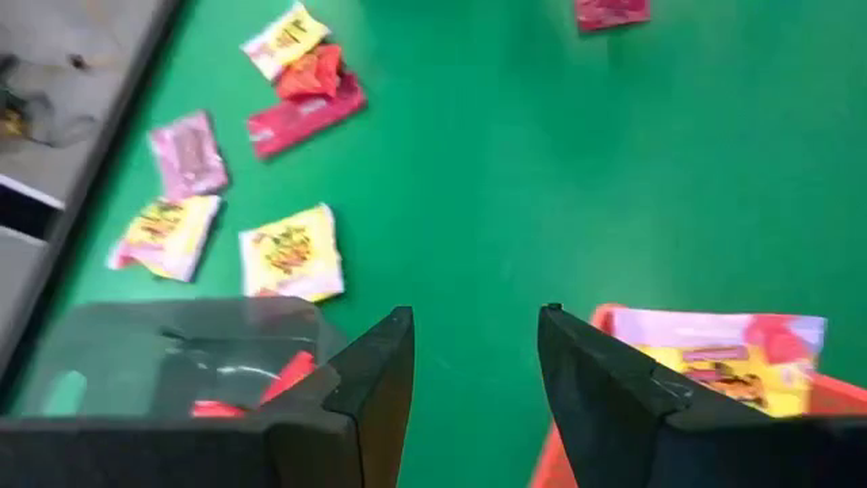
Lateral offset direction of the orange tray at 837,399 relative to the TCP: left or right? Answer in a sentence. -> Relative to the gripper, the orange tray at 837,399 is on the right.
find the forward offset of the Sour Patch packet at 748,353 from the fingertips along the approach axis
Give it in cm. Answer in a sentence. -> The remaining forward travel before the fingers are even with the Sour Patch packet at 748,353 is 6.6 cm.
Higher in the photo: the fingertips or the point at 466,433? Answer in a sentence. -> In the photo, the fingertips appear higher than the point at 466,433.
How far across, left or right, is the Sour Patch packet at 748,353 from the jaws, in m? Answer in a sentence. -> The sideways correction needed to align the end effector with the Sour Patch packet at 748,353 is 0.125 m right.
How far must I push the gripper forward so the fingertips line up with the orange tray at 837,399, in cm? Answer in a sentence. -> Moving straight along its axis, the tool tip reaches the level of the orange tray at 837,399 after 5.6 cm.
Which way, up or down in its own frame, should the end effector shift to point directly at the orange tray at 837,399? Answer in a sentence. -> To aim directly at the orange tray at 837,399, the end effector must shift, in its own frame, down.
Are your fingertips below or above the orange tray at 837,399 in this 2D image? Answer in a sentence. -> In the 2D image, the fingertips are above the orange tray at 837,399.
